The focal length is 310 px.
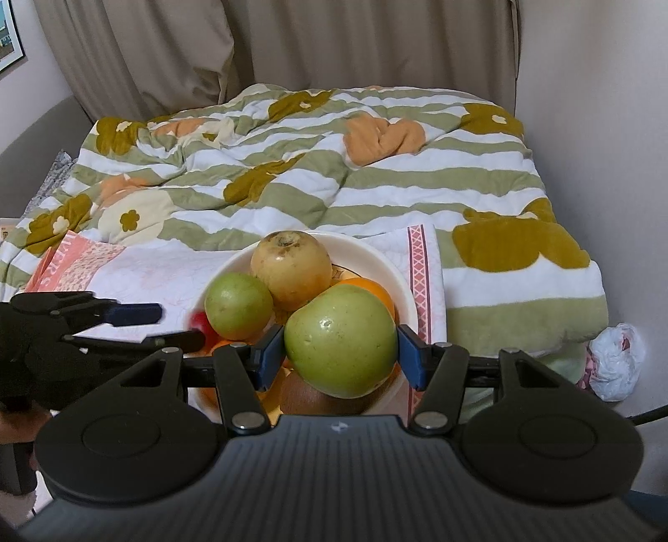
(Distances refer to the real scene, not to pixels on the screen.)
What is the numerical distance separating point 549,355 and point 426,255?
31.3 centimetres

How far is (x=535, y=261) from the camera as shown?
14.68 inches

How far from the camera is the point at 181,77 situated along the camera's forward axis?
42.70 inches

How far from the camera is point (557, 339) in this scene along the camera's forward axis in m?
0.35

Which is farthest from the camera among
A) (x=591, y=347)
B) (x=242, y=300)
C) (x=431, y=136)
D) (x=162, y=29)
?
(x=162, y=29)

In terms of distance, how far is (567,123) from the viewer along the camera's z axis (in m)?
0.64

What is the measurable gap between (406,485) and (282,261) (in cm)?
21.8

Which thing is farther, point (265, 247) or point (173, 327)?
point (173, 327)

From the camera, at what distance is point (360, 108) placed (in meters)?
0.89

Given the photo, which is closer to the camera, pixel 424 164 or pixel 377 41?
pixel 424 164

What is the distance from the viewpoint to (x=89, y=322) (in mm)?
176

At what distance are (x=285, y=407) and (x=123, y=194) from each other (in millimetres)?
912

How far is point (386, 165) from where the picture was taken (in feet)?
2.40

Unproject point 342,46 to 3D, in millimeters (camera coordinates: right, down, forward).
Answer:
(18, -852, 1059)

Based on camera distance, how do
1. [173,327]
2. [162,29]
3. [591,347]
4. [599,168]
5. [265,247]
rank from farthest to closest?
1. [162,29]
2. [599,168]
3. [591,347]
4. [173,327]
5. [265,247]

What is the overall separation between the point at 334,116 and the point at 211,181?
419 millimetres

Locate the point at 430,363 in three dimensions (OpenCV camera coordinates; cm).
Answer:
(3.1, 3.7, 9.9)

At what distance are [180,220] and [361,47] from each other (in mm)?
953

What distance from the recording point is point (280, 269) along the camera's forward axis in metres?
0.25

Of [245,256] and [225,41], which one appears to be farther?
[225,41]

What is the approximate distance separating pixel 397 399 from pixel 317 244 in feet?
0.47

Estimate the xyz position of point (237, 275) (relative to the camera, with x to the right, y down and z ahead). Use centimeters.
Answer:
(-7.7, 1.4, 23.0)

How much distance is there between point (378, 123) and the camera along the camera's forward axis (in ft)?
2.63
